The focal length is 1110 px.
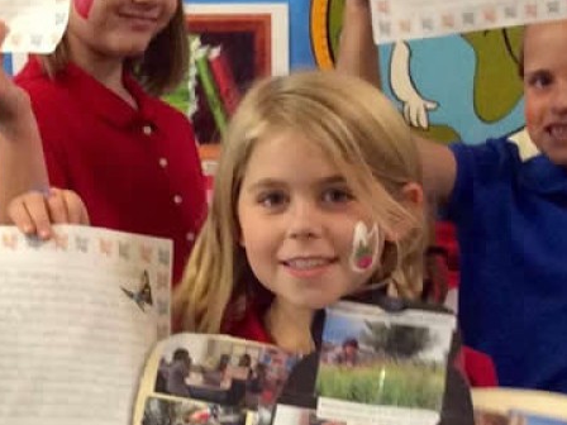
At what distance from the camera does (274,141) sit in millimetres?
1074

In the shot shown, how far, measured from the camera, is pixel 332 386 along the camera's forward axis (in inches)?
37.5

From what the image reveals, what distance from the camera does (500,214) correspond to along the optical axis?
1.38 meters

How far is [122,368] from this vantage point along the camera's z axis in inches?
39.9

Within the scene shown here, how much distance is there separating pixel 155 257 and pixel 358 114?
238 mm

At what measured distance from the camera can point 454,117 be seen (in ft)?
6.19

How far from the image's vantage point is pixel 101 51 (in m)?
1.36

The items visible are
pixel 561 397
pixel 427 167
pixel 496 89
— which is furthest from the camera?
pixel 496 89

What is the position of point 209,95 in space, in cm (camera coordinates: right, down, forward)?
(-12, -19, 189)

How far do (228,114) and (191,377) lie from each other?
37.5 inches

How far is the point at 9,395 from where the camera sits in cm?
100

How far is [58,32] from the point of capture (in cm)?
109

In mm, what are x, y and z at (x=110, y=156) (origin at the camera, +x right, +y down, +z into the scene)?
(-205, -66, 1334)

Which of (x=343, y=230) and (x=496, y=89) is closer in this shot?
(x=343, y=230)

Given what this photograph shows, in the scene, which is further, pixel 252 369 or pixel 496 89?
pixel 496 89

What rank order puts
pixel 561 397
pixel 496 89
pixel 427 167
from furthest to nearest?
pixel 496 89 > pixel 427 167 > pixel 561 397

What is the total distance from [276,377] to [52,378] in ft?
0.67

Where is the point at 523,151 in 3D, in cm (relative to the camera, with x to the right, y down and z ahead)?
(41, -10, 189)

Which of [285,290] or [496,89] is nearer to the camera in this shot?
[285,290]

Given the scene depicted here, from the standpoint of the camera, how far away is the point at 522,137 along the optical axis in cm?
191

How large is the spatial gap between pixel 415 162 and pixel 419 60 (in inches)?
31.3

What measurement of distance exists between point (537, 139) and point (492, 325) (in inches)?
9.3

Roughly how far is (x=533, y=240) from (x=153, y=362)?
21.6 inches
